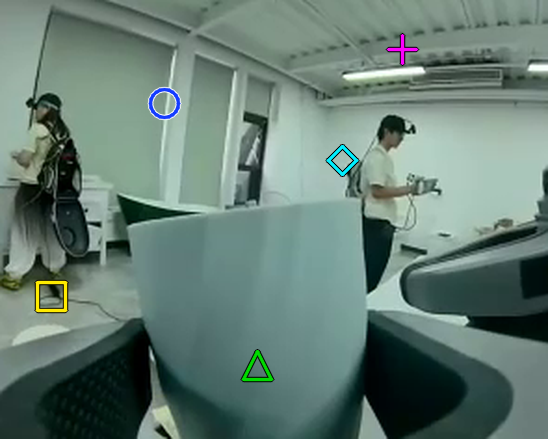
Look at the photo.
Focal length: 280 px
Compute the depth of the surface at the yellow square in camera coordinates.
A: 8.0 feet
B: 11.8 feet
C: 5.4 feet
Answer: C
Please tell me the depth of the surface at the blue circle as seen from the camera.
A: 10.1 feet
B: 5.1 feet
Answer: A
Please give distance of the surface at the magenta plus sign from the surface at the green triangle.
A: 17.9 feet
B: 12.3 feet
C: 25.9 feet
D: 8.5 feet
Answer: B
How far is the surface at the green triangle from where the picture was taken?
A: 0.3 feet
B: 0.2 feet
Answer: B
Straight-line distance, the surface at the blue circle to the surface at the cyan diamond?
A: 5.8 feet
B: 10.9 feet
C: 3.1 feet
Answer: B
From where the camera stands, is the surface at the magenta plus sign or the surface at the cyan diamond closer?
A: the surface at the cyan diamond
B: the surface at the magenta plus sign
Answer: B
